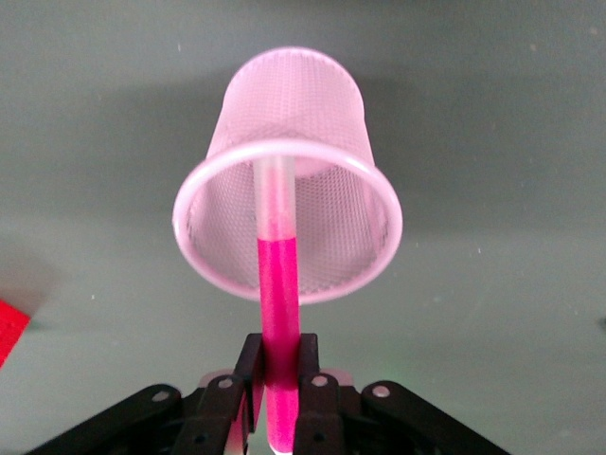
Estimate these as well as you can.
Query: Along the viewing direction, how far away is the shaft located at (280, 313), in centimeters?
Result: 14.1
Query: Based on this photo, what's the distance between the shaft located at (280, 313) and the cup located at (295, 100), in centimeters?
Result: 8.3
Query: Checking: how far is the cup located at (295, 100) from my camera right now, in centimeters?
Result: 14.2
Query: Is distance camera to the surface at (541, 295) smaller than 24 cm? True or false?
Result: False
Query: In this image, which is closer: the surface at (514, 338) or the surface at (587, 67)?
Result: surface at (587, 67)
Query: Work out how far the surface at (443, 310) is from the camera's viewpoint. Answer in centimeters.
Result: 35.9
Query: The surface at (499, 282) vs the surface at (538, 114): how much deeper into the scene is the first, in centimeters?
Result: 11.5
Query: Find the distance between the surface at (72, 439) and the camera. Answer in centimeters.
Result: 9.1
